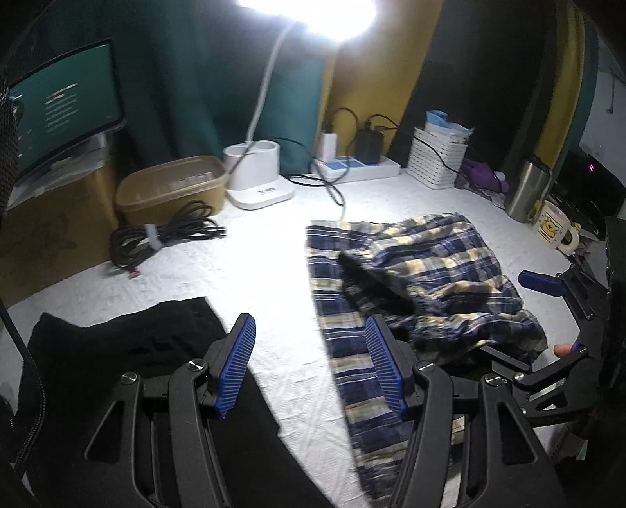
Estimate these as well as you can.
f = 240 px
Input: Can the camera see the power strip right now?
Output: yes
Input: Locate the white table cover and estimate the distance from the camera (cm).
Output: <250, 281>, 23.8 centimetres
Input: Looking at this photo, what's the depth of the brown tub?
Output: Its depth is about 24.7 centimetres.
Input: Need depth of the spot at <468, 260> from the camera.
Output: Close to 22.1 centimetres.
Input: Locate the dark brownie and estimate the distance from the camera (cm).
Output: I don't see any dark brownie in this image.
Input: Is the spot at <367, 199> or is the spot at <115, 344> the farther one from the camera?
Output: I'd go with the spot at <367, 199>.
Input: Of the spot at <351, 187> and the black cloth at <129, 352>, which lies nearer to the camera?
Output: The black cloth at <129, 352> is closest.
